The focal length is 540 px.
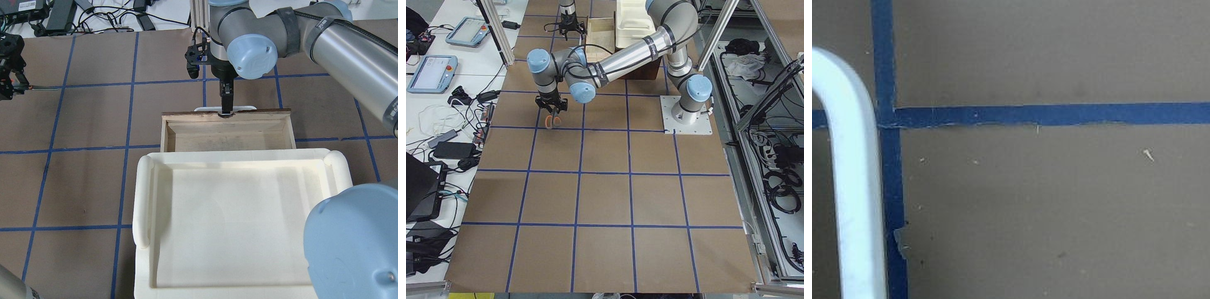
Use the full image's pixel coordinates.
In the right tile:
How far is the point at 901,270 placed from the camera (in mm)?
268

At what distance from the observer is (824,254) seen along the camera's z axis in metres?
0.269

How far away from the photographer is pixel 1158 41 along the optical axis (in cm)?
24.6

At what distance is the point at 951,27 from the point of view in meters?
0.250

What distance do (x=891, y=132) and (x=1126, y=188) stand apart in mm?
115

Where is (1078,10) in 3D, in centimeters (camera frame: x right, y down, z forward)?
(3.1, -6.3, 24.6)

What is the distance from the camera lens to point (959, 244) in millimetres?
264

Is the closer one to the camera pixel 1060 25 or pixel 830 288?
pixel 1060 25

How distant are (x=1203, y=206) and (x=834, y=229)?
0.179 meters

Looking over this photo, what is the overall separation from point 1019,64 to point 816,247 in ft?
0.447

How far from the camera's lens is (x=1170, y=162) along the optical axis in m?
0.253

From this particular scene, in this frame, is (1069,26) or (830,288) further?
(830,288)

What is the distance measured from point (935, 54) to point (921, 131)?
0.122 ft

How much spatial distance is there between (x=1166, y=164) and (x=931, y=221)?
0.377 ft

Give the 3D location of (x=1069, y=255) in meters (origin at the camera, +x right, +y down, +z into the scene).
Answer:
(0.028, 0.051, 0.261)

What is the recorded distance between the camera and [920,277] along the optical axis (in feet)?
0.878

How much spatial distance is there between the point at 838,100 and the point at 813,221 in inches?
6.74

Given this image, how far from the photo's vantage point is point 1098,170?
25.5 centimetres

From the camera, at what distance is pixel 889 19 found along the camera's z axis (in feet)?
0.826

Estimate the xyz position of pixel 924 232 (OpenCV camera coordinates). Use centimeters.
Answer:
(-4.3, 4.1, 26.4)
